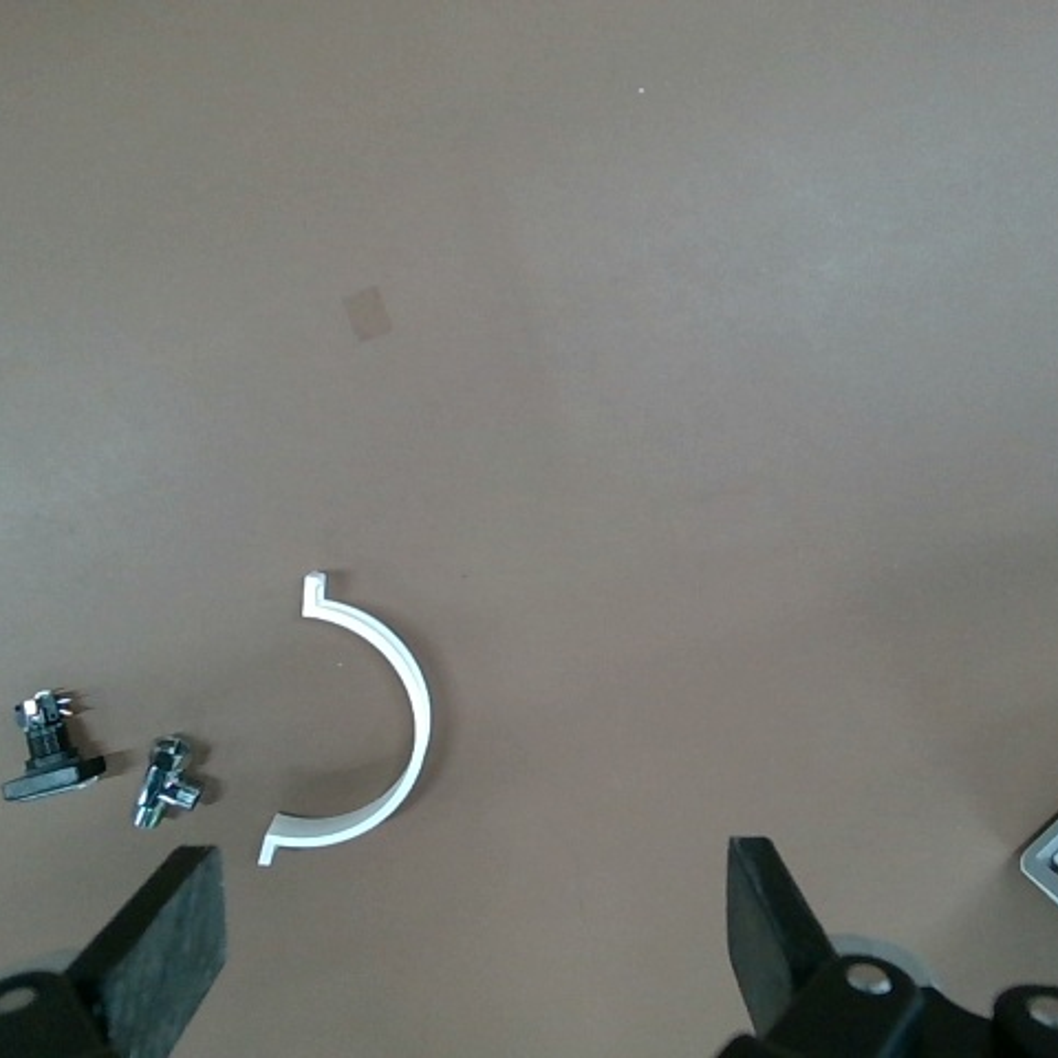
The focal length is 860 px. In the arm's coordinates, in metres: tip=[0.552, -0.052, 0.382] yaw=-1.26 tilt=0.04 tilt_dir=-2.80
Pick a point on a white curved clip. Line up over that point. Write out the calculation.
White curved clip: at (294, 832)
Where the gripper would land: (517, 560)
Error right in the image: about -0.149 m
Error up in the image: about -0.173 m
Image right, in the arm's axes = (cos(yaw), sin(yaw)) = (cos(-1.26), sin(-1.26)) = (0.306, -0.952)
Image up, in the arm's axes = (-sin(yaw), cos(yaw)) = (0.952, 0.306)
Move = error right * image right + error up * image up = -0.149 * (0.306, -0.952) + (-0.173) * (0.952, 0.306) = (-0.210, 0.089) m
New position = tip + move = (0.552, -0.052) + (-0.210, 0.089) = (0.342, 0.037) m
Distance to move = sqrt((-0.210)^2 + 0.089^2) = 0.228 m
Lined up before the move (within 0.02 m)? 0.228 >= 0.02, so no
